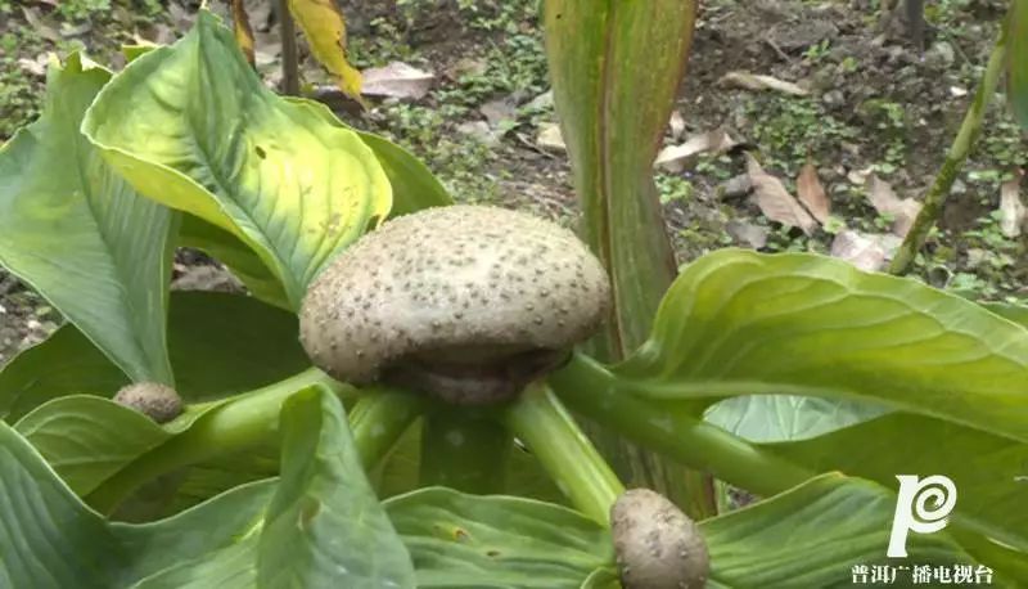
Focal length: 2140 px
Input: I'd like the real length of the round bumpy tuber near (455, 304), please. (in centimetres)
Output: roughly 8.8 cm
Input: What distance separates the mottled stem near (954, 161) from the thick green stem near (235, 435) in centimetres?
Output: roughly 38.8 cm
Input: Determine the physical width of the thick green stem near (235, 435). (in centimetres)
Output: roughly 1.5 cm
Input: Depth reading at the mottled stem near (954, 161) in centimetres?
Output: roughly 90.4 cm
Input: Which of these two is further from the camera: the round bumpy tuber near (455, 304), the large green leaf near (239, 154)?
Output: the large green leaf
